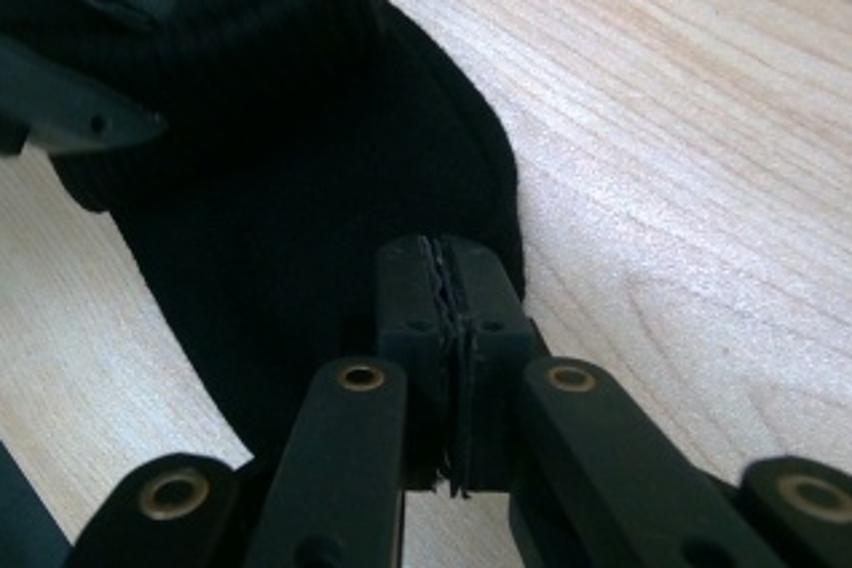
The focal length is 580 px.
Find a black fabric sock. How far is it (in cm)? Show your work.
Location: (333, 151)
Endpoints: (112, 213), (395, 9)
Size in pixels = √((395 − 112)² + (213 − 9)²) = 349 px
Physical size ≈ 7.8 cm
Distance = focal length × physical size / size in pixels = 580 × 7.8 / 349 = 13.0 cm
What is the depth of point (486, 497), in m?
0.115
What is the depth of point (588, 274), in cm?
11.5
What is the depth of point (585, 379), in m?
0.071
